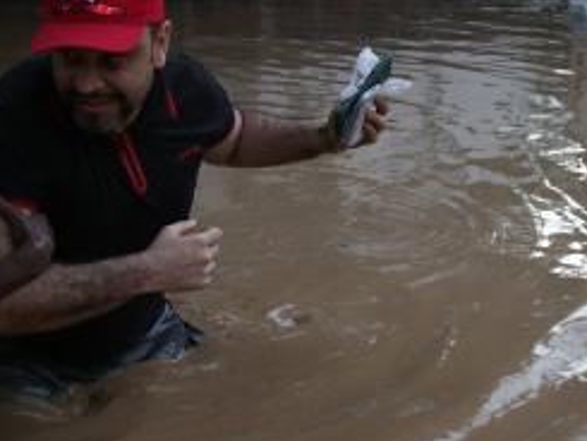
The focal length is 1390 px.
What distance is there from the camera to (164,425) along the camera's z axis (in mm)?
3539

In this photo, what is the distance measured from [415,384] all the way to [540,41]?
8.03 meters

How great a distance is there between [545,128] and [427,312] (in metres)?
3.34

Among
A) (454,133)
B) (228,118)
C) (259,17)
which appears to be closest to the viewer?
(228,118)

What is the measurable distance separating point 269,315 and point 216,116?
3.49ft

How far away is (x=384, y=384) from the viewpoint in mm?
3838

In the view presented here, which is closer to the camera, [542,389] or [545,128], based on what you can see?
[542,389]

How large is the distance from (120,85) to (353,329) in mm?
1467

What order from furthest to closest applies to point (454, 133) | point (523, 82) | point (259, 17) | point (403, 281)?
1. point (259, 17)
2. point (523, 82)
3. point (454, 133)
4. point (403, 281)

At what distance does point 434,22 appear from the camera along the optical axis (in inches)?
509

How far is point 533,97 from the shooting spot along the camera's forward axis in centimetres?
864

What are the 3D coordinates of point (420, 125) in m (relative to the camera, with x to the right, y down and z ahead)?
(0.70, -0.52, 7.63)

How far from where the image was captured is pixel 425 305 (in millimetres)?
4554

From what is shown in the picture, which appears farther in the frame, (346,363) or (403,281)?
(403,281)

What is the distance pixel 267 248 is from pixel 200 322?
36.3 inches

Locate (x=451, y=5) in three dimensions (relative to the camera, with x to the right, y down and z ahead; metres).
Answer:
(1.69, -2.29, 14.75)

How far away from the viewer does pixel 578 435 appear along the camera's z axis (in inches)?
136

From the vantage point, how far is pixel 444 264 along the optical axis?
5014 millimetres

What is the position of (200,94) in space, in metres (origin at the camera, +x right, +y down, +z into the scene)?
(-0.24, -0.32, 3.55)

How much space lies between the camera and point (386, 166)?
6.60 meters

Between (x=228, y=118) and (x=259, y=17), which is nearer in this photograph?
(x=228, y=118)

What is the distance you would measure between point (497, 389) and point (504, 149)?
3342 millimetres

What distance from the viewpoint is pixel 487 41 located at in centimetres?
1147
